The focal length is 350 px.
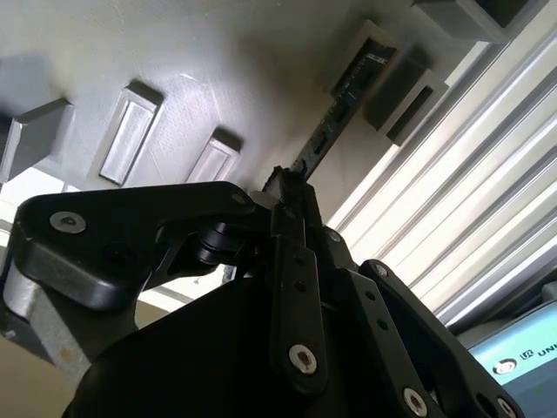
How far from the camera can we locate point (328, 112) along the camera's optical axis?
154mm

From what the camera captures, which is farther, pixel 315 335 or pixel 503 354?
pixel 503 354

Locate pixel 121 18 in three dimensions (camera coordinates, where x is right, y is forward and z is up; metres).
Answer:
(-0.072, 0.157, 0.087)

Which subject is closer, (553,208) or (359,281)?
(359,281)

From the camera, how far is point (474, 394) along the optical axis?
0.246 ft

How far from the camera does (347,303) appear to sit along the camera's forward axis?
88 millimetres

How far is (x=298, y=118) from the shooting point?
7.28 inches

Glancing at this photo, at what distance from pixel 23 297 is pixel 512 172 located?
0.25m

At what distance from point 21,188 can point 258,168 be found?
0.14m

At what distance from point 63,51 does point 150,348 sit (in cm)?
16.4

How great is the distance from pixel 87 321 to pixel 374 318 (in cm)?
6.1

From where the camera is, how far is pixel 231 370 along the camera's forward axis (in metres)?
0.07

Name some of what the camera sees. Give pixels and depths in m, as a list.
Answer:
- holder plate (227, 61): 0.169 m

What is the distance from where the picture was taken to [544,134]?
204 mm

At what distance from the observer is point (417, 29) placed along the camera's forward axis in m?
0.17

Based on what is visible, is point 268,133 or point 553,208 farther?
point 553,208

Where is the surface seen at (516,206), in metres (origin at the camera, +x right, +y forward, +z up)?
(0.161, 0.230, 0.001)

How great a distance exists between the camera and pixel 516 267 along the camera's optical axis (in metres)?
0.26
